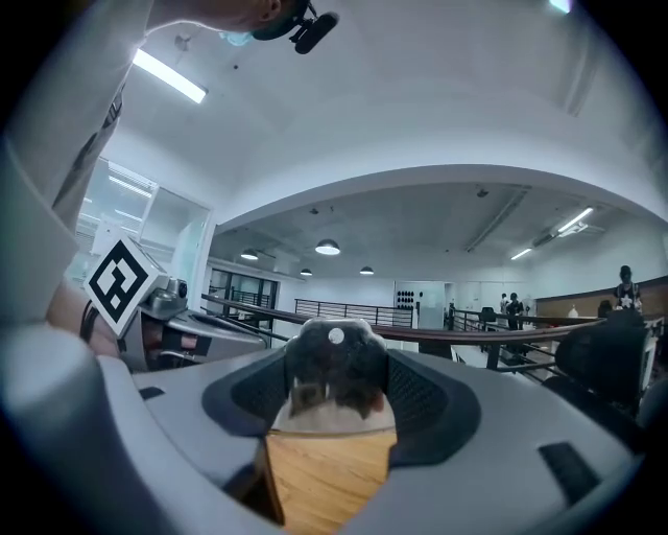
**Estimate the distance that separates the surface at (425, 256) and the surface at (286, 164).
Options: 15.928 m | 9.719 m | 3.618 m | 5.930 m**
5.930 m

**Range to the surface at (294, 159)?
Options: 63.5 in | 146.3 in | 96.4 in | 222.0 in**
63.5 in

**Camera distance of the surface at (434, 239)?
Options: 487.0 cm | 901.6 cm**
487.0 cm

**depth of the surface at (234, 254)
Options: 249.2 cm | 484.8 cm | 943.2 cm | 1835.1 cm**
484.8 cm

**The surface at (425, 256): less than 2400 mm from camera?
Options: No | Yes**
No

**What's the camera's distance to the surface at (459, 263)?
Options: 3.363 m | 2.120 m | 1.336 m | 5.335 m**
5.335 m

